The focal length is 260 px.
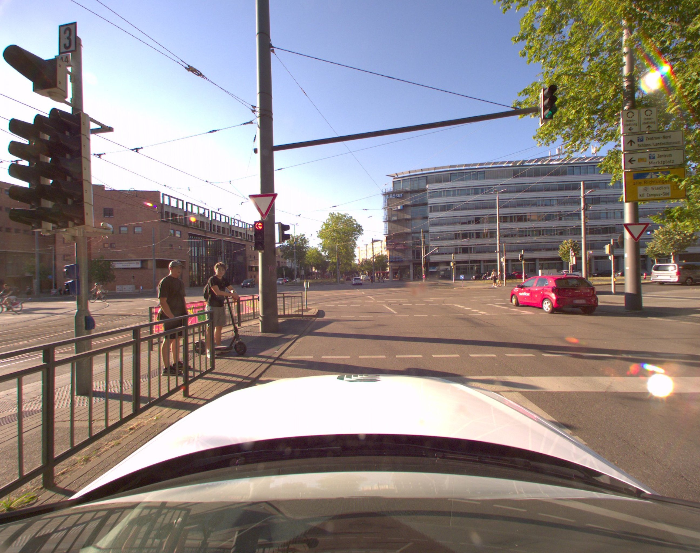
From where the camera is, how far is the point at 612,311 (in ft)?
33.7

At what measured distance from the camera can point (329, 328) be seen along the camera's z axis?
7.85 metres

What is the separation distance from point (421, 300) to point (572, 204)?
62.5m

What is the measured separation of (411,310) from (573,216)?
2579 inches

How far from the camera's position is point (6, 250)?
49383 mm

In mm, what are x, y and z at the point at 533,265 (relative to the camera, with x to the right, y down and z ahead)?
(40096, -2198, 58724)

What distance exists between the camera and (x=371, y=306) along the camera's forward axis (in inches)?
533

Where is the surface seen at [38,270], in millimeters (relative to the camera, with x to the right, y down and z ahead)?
(-55000, -837, 45504)

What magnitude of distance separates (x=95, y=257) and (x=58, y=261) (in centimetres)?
659

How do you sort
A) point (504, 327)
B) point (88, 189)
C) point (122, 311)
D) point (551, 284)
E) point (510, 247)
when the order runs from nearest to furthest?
point (88, 189) < point (504, 327) < point (551, 284) < point (122, 311) < point (510, 247)

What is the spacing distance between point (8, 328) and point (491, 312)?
62.4 ft

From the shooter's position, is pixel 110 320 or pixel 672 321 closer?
pixel 672 321

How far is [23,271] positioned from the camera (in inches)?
2052

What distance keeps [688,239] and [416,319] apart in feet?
116

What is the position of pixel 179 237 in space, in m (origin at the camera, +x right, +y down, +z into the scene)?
(-39.30, -8.30, 58.79)

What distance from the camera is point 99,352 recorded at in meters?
6.14

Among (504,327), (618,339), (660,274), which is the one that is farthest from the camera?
(660,274)

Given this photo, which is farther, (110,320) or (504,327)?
(110,320)

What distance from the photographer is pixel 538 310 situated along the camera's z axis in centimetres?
1071

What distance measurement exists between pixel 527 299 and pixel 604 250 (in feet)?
32.7

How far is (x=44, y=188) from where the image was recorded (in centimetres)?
331

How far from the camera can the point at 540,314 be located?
381 inches

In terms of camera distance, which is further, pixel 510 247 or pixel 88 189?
pixel 510 247
